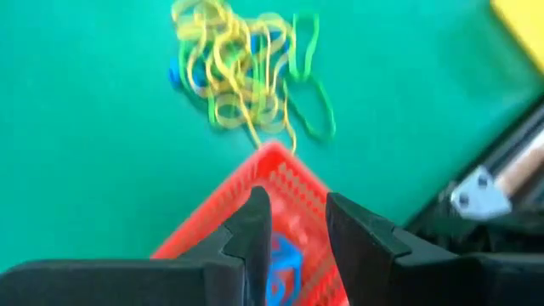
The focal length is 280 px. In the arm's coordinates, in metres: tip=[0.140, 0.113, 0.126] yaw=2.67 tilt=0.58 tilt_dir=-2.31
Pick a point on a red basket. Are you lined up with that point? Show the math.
Red basket: at (280, 184)
Spot straight below the gripper: (259, 206)
Offset right in the image ≈ 0.015 m
Offset up in the image ≈ 0.018 m
Image right, in the arm's axes = (cos(yaw), sin(yaw)) = (cos(2.67), sin(2.67)) = (-0.891, 0.454)
Image up, in the arm's axes = (-sin(yaw), cos(yaw)) = (-0.454, -0.891)
Move = offset right × image right + offset up × image up = 0.015 × (-0.891, 0.454) + 0.018 × (-0.454, -0.891) = (-0.022, -0.009) m
Goal = tip + move = (0.140, 0.113) + (-0.022, -0.009) = (0.118, 0.104) m
Distance to move = √((-0.022)² + (-0.009)²) = 0.024 m
Lined up (within 0.02 m)? 0.024 ≥ 0.02, so no
